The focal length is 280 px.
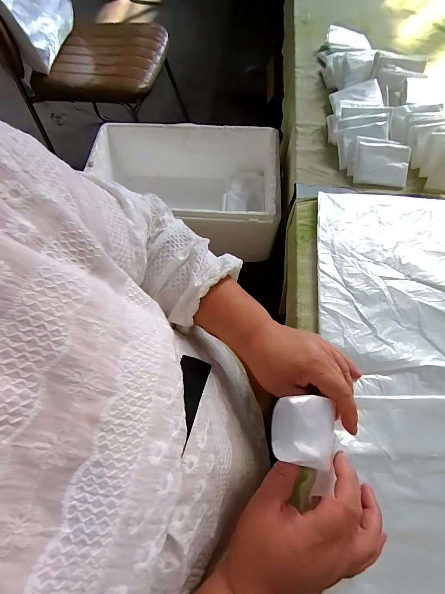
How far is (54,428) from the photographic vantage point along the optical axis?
0.536 ft

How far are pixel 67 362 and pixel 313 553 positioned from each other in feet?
0.79

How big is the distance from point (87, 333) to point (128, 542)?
4.98 inches

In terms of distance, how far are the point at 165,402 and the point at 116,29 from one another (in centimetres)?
124.5

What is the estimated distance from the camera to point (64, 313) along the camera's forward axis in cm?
17.2

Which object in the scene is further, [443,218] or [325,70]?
[325,70]

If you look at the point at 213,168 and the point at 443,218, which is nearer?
the point at 443,218

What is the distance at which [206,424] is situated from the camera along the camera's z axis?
27.9cm

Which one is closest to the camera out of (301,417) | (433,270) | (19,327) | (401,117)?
(19,327)

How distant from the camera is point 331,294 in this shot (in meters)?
0.40

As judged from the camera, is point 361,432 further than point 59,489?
Yes

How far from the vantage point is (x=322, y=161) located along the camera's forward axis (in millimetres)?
510

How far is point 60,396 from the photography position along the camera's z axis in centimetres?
16.7

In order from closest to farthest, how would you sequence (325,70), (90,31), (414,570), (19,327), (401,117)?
(19,327)
(414,570)
(401,117)
(325,70)
(90,31)

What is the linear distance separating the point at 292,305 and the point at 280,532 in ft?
0.84

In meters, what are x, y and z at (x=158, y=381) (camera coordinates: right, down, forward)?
(-0.049, 0.063, 0.214)

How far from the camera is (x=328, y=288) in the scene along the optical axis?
15.79 inches

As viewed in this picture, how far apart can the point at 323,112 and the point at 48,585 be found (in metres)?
0.73

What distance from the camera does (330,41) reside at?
631 millimetres

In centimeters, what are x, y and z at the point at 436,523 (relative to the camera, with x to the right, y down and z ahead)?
(21.9, 23.0, 29.6)

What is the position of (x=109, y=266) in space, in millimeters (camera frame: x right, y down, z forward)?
(-89, -24, 221)

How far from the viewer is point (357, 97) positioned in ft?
1.74

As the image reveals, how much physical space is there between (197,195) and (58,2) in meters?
0.81
